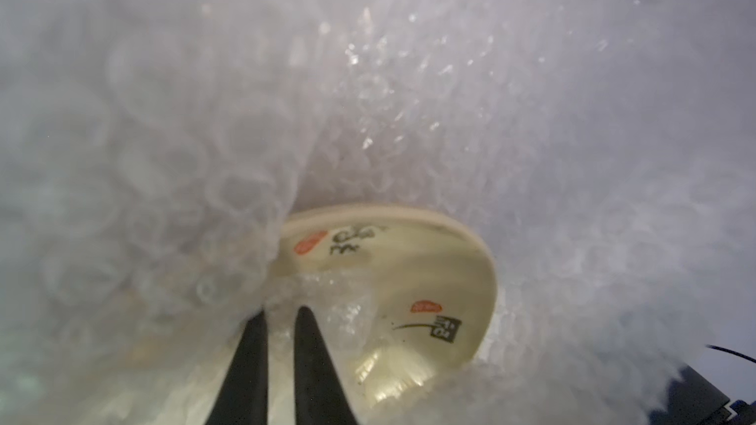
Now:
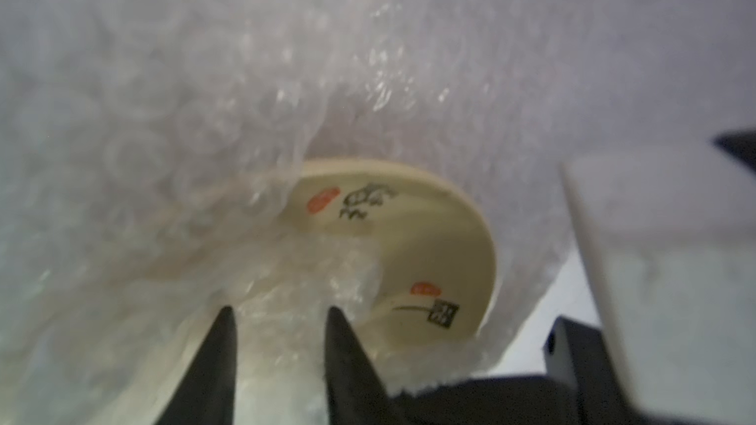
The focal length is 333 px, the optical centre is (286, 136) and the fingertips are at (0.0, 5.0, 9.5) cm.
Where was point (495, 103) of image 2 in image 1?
[490, 123]
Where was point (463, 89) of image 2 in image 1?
[455, 116]
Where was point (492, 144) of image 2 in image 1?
[487, 161]
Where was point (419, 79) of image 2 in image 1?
[408, 114]
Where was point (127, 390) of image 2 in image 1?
out of view
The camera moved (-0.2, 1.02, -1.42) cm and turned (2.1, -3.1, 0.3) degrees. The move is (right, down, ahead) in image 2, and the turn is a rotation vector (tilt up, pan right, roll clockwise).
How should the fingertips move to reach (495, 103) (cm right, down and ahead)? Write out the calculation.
Match in image 1: (490, 123)
Lens distortion: small
With the camera's turn undone = (490, 123) rotated by (-2.1, 3.1, -0.3) degrees = (515, 134)
Parallax in y = 134 - 103 = 31 px
Pixels from centre = 134 - 136 = -2 px
Depth = (focal length * move down - pixels from centre * move ahead) / parallax = (333 * 1.02 - (-2) * (-1.42)) / 31 = (339.66 - 2.84) / 31 = 336.82 / 31 = 10.9 cm
Right of the camera = (x - centre x) * depth / focal length = (495 - 286) * 10.9 / 333 = 6.8 cm
Down from the camera = (y - centre y) * depth / focal length = (103 - 136) * 10.9 / 333 = -1.1 cm
From the fingertips = (right, down, depth) - fingertips = (6.8, -1.1, 10.9) - (0.0, 5.0, 9.5) = (6.8, -6.1, 1.4) cm
Would the fingertips close on that exact spot? no
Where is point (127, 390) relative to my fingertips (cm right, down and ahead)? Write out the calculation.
Match in image 1: out of view, so can't triangulate
Depth ≈ 9.4 cm
Right of the camera ≈ -4.5 cm
Down from the camera ≈ 6.7 cm
From the fingertips = (right, down, depth) - fingertips = (-4.5, 6.7, 9.4) - (0.0, 5.0, 9.5) = (-4.5, 1.7, -0.1) cm
Would the fingertips close on that exact spot? maybe
